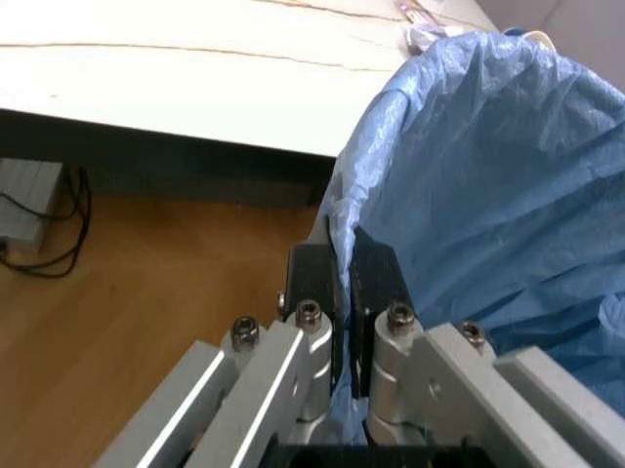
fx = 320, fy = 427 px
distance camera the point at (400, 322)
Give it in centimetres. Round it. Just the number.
9
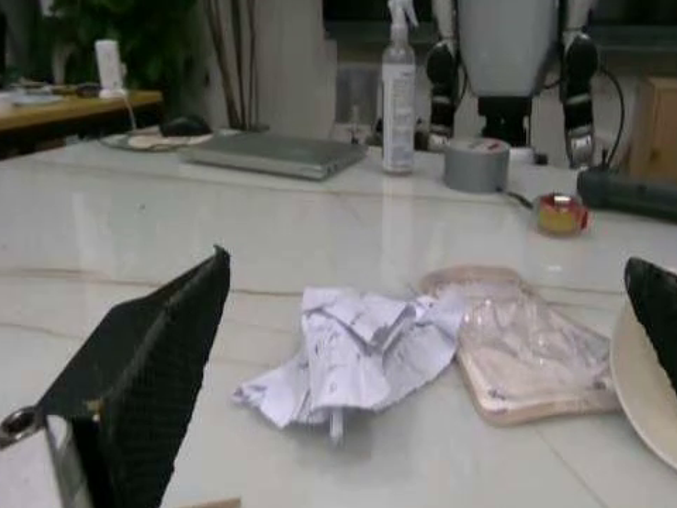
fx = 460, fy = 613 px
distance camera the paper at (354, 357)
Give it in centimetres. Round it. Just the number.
28
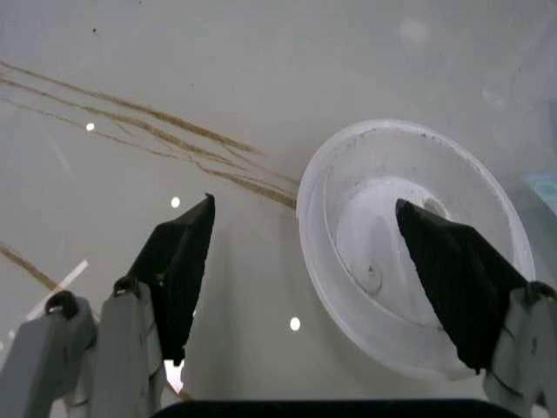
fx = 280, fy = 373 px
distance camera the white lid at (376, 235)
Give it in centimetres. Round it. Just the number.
13
